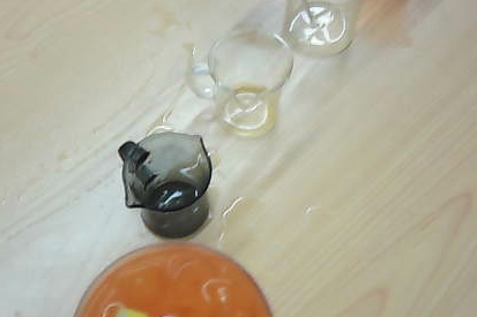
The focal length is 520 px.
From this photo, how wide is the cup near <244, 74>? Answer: about 7.9cm
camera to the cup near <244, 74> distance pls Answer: about 44.4cm
